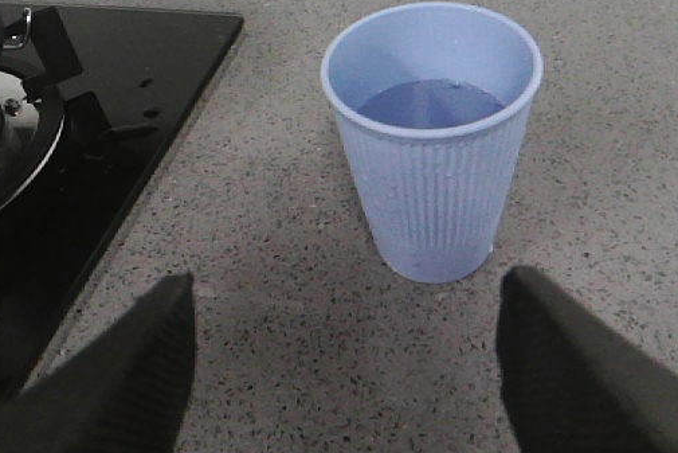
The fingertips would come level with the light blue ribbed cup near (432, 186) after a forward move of 11.7 cm.
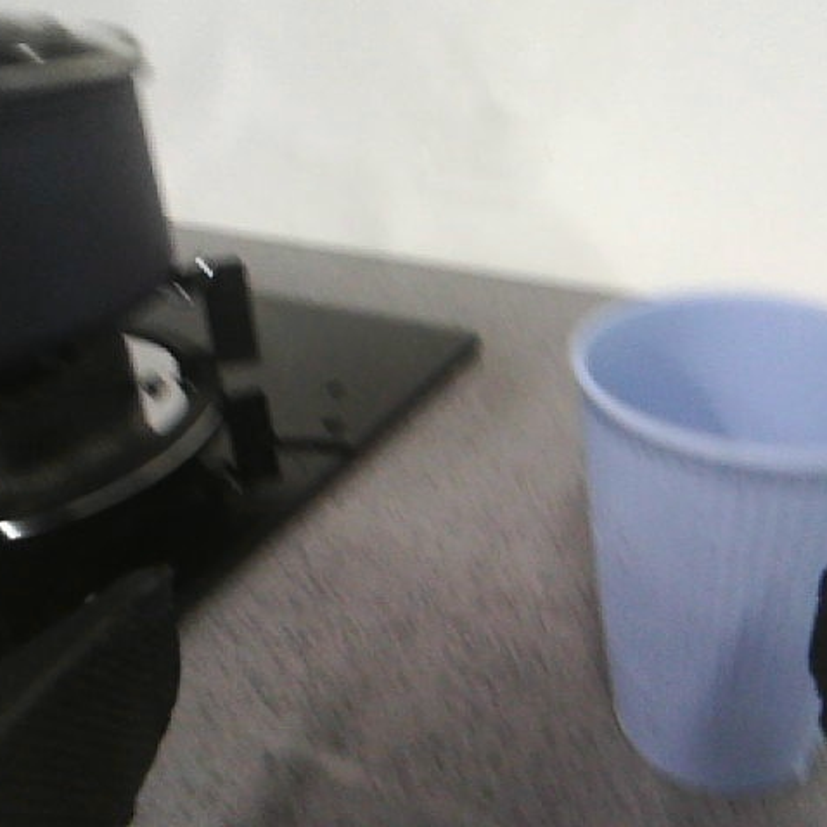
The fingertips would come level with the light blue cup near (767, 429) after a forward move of 12.4 cm.
